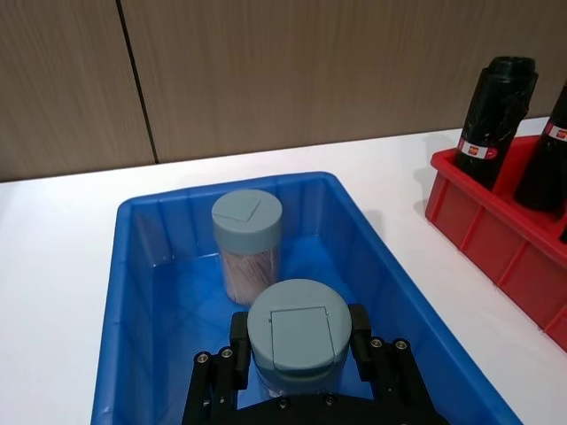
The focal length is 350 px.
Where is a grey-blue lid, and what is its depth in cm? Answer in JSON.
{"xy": [246, 216], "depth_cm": 22.9}
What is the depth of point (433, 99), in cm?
51.9
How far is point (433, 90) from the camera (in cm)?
51.0
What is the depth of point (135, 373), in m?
0.183
